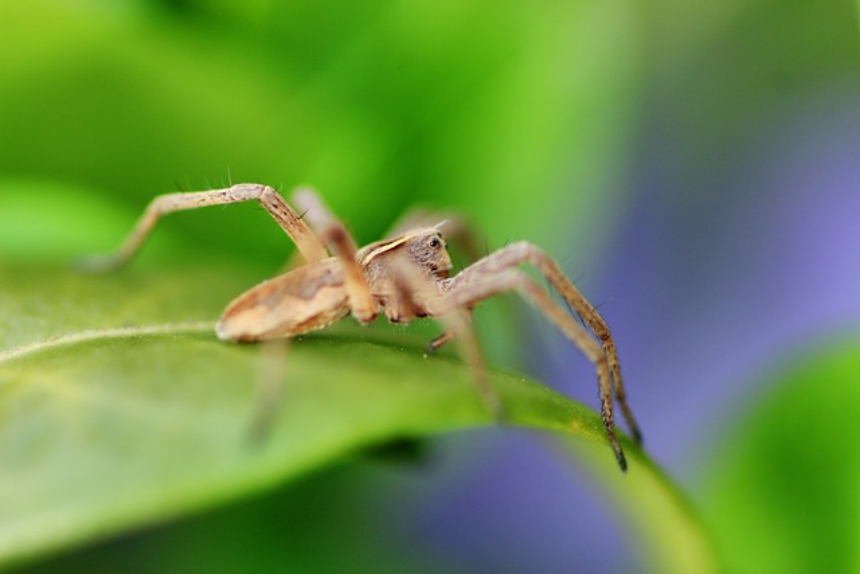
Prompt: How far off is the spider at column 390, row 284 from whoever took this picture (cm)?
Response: About 7.5 cm

